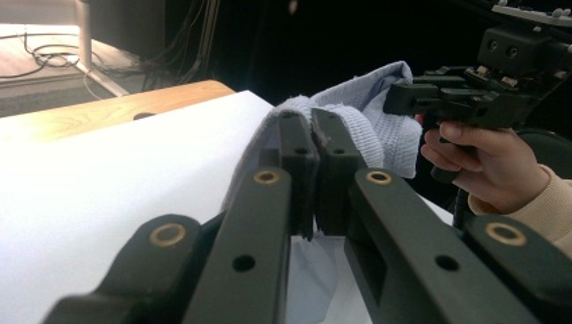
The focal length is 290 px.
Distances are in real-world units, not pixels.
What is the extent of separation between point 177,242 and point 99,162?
36.7 centimetres

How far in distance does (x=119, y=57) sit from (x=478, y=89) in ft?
7.433

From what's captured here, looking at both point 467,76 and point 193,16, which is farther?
point 193,16

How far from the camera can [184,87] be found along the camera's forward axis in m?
0.643

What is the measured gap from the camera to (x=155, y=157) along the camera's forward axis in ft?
1.323

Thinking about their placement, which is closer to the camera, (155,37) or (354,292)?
(354,292)

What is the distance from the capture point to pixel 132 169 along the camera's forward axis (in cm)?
37.2

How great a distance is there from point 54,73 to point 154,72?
20.67 inches

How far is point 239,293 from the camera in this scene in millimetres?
48

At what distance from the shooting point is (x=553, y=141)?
2.878 feet

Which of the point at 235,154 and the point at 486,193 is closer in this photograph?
the point at 486,193

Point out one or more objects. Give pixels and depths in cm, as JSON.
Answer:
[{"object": "blue knit", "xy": [377, 107], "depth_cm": 23.1}]

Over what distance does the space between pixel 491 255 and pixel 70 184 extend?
38.7 cm

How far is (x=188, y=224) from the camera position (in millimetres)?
65

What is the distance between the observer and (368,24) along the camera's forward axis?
1.173 m

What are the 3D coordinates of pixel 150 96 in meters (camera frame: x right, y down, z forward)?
(-0.262, -0.126, 0.564)

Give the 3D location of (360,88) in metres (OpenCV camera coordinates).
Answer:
(0.055, -0.054, 0.216)

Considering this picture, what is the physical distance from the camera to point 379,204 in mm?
68
